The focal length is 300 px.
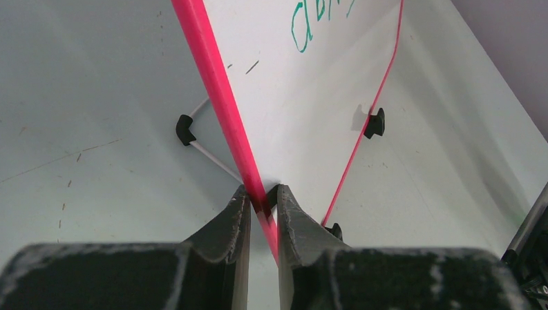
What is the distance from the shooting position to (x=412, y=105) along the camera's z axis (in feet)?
1.376

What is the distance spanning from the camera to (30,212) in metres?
0.180

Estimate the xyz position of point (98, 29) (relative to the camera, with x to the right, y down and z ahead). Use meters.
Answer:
(-0.146, -0.105, 0.243)

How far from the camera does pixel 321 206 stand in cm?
21.9

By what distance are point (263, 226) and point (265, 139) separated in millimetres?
42

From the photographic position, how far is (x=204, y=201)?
233mm

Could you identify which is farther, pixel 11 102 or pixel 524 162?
pixel 524 162

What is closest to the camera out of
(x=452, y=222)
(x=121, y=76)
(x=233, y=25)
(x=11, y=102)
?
(x=233, y=25)

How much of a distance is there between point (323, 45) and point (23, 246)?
8.07 inches

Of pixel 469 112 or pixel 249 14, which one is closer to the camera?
pixel 249 14

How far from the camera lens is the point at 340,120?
206 mm

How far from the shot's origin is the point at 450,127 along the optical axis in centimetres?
44.5

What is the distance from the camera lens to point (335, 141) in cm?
20.6

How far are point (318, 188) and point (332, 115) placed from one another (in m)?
0.049

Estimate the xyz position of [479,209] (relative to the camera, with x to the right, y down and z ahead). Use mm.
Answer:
(280, 74, 406)

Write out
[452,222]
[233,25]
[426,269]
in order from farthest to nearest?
1. [452,222]
2. [233,25]
3. [426,269]

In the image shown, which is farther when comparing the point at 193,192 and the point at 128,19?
the point at 128,19

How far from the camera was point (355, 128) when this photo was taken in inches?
10.51

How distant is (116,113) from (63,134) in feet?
0.125

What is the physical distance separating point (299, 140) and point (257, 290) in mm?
143

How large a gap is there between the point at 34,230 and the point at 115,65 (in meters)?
0.135

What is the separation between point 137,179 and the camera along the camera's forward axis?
0.708 ft

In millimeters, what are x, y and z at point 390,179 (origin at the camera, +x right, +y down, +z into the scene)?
(135, 28, 344)
